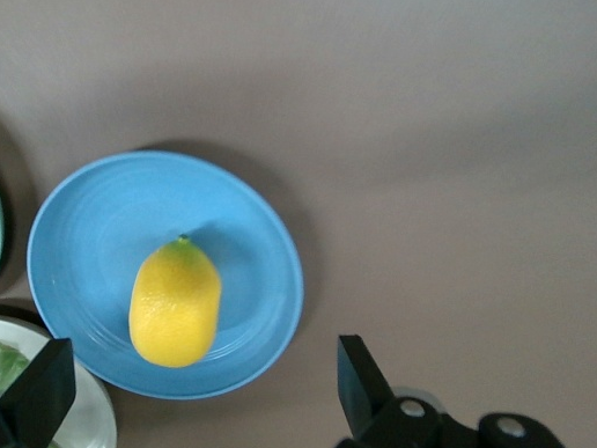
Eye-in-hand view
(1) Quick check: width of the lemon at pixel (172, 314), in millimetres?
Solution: I'd put it at 57 millimetres.
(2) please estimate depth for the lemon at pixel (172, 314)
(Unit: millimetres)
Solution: It's about 282 millimetres away.
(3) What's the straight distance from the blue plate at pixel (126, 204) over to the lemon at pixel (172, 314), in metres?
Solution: The distance is about 0.089 metres.
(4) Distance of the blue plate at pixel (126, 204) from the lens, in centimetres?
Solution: Looks like 32.4 centimetres.
